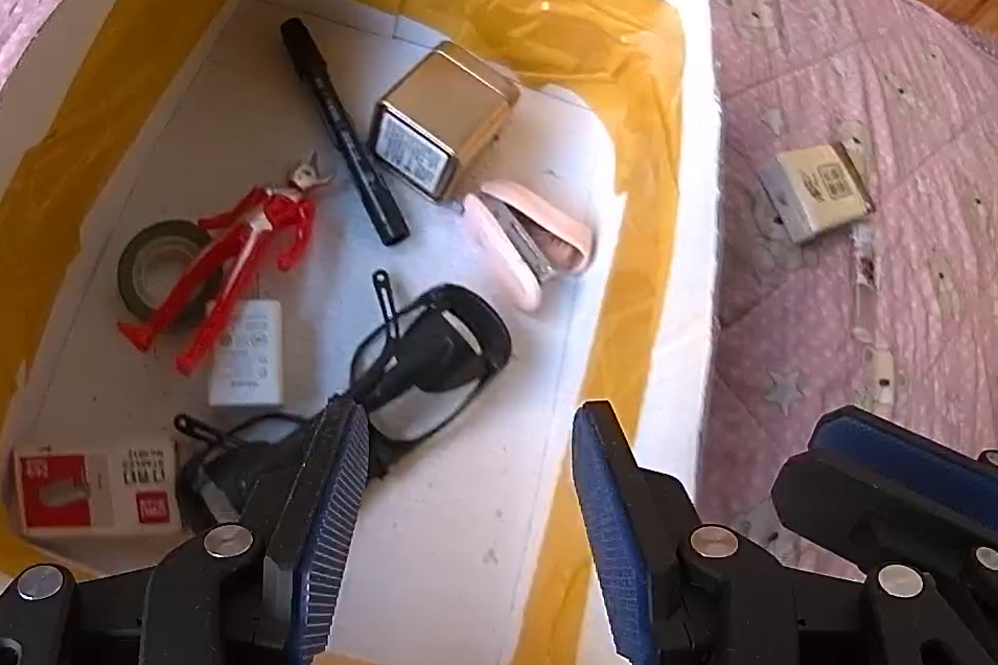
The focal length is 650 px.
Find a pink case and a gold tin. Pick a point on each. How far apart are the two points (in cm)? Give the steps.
Pink case: at (532, 241), depth ≈ 29.2 cm
Gold tin: at (443, 119), depth ≈ 27.4 cm
Gap across the image ≈ 6.5 cm
Depth gap = 29.2 - 27.4 = 1.8 cm
Total distance = √(gap across the image² + depth gap²) = √(6.5² + 1.8²) = 6.7 cm
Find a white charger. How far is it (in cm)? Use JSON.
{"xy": [250, 354], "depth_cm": 23.9}
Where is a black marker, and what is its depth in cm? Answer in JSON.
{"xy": [339, 132], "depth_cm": 29.7}
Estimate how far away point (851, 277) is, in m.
0.36
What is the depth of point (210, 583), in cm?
6.6
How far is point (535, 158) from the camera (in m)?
0.34
